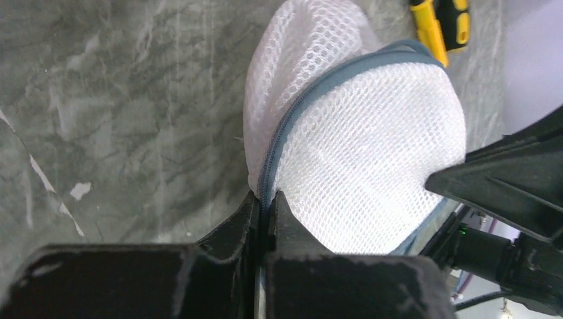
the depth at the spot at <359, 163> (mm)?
160
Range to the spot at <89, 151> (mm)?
130
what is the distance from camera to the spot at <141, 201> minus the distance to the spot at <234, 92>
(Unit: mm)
-24
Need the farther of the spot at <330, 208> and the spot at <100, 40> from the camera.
spot at <330, 208>
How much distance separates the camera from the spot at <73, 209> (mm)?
130
